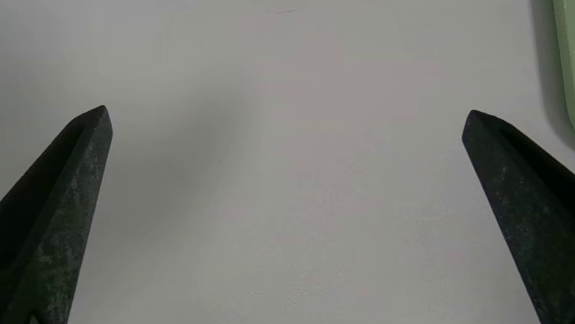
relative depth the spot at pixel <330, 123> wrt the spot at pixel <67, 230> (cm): 16.9
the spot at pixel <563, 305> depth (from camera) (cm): 8.9
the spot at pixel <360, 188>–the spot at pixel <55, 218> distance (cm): 18.9
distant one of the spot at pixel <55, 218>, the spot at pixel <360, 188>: spot at pixel <360, 188>
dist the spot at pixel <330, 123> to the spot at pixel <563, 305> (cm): 17.5
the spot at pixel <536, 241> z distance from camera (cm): 9.6
